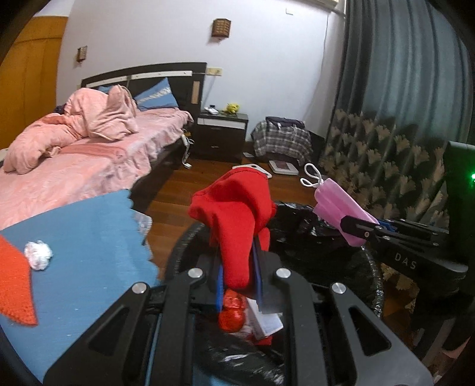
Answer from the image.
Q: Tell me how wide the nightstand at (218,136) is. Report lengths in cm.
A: 52.9
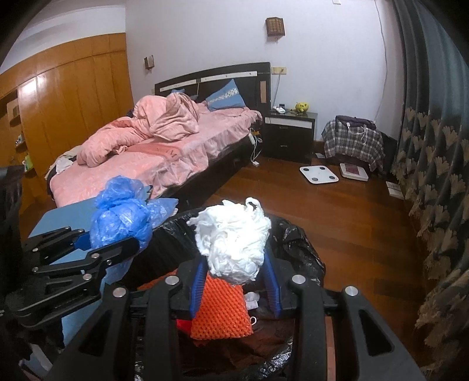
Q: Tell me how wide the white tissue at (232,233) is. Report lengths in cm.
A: 4.5
